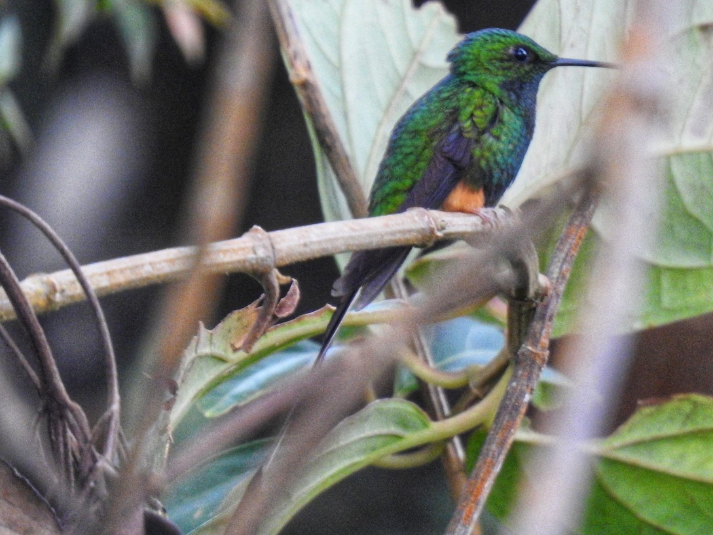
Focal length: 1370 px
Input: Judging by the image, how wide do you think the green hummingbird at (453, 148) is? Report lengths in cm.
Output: ~2.7 cm
